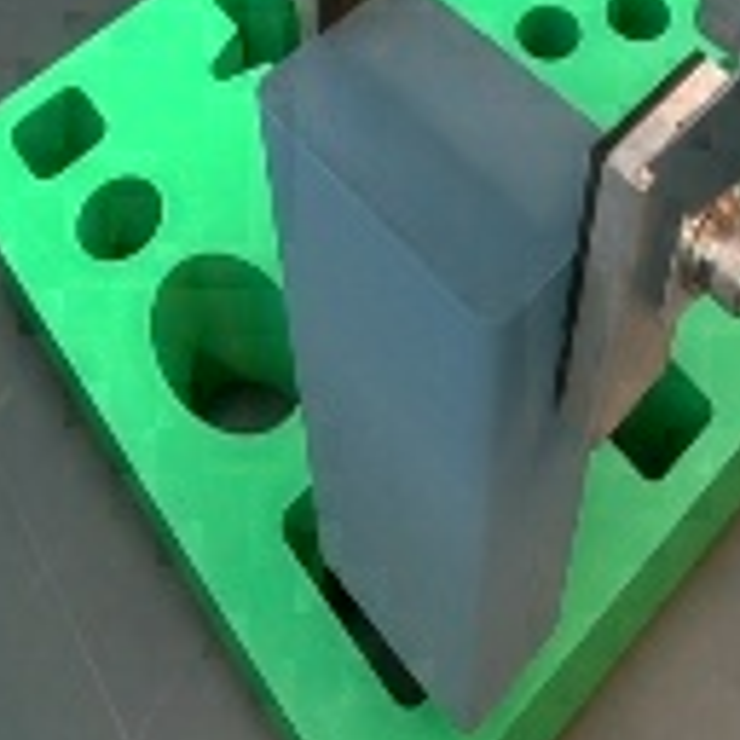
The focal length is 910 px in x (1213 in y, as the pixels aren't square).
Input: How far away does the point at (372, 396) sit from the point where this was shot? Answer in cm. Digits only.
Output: 14.7
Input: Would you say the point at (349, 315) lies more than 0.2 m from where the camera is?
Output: Nope
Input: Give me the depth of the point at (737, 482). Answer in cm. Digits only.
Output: 25.2
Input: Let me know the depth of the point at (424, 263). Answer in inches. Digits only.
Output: 4.6
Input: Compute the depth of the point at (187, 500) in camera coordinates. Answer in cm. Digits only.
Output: 23.7
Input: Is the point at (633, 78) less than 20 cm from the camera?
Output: Nope
